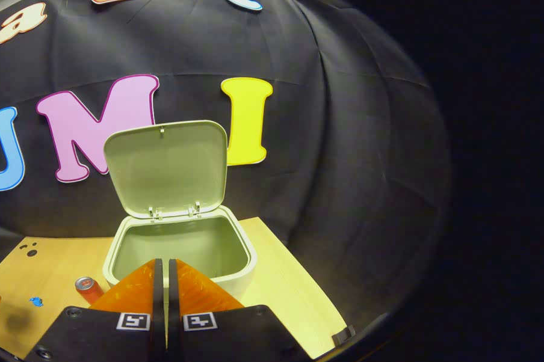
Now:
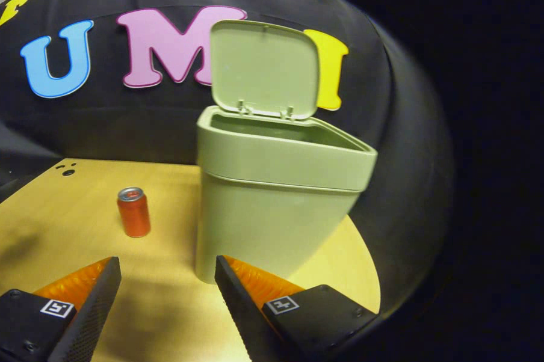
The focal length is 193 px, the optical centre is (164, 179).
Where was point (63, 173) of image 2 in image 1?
[27, 253]
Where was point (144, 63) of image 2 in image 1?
[69, 157]
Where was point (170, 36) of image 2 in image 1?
[88, 125]
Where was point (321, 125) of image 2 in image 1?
[226, 216]
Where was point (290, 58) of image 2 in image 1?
[190, 157]
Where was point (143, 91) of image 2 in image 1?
[75, 184]
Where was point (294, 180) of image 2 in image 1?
hidden
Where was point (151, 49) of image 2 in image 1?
[73, 142]
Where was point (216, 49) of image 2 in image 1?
[116, 167]
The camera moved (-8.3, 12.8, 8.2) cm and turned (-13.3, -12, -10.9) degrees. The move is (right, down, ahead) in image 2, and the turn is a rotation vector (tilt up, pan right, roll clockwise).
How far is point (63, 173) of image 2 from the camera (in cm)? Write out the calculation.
Match in image 1: (27, 253)
Lens distortion: too large to triangulate
Depth by eye ≈ 73.2 cm
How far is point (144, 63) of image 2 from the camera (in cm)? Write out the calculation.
Match in image 1: (69, 157)
Lens distortion: too large to triangulate
Depth by eye ≈ 44.8 cm
